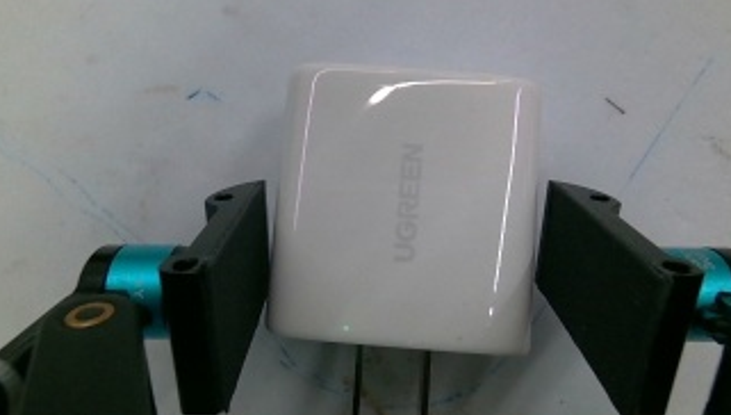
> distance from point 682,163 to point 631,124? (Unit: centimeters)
around 1.4 centimeters
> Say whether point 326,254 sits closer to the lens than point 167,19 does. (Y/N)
Y
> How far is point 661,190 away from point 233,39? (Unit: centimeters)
around 10.5 centimeters
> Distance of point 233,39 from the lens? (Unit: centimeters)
around 11.7 centimeters
